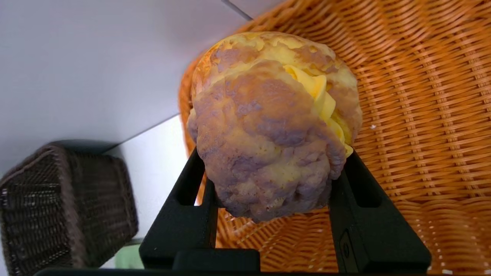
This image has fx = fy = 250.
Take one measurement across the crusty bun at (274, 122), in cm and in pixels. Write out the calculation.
Real size: about 7.4 cm
Opposite edges: (262, 220), (285, 34)
Size in the image = sqrt((285 - 262)^2 + (220 - 34)^2) = 187 px
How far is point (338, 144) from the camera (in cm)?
8.8
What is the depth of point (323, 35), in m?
0.191
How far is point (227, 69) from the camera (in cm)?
9.5
